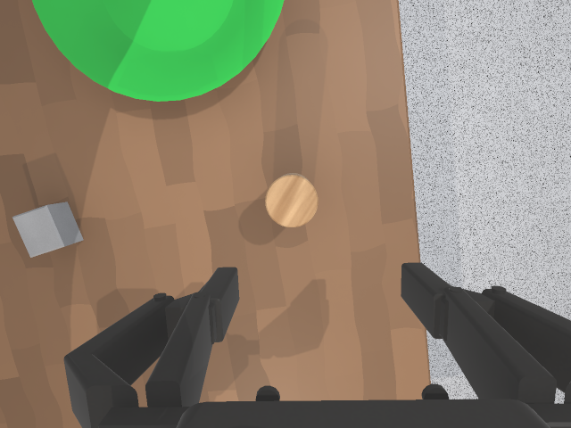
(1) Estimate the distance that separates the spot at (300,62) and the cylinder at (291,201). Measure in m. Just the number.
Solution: 0.107
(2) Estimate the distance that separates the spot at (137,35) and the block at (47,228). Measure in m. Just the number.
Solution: 0.149
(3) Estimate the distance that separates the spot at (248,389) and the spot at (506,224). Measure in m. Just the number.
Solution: 0.846
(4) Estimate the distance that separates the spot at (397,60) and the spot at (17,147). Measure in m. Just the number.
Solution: 0.285
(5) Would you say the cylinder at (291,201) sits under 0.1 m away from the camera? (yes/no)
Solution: no
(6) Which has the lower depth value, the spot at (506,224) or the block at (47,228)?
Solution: block at (47,228)
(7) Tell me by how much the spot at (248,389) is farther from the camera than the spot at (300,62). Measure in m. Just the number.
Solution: 0.039
